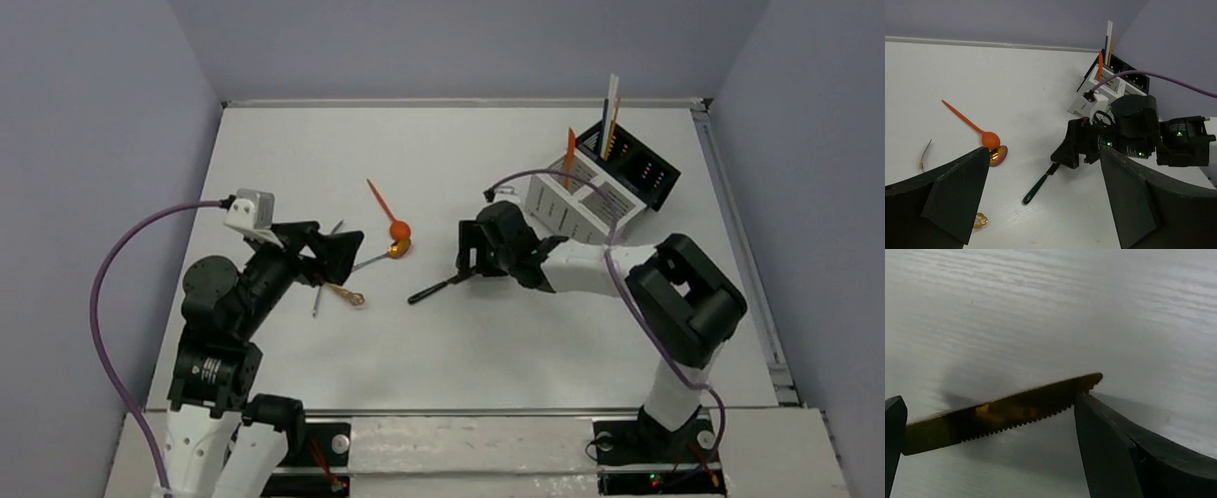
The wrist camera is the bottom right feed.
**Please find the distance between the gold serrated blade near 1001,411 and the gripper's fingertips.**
13 mm away.

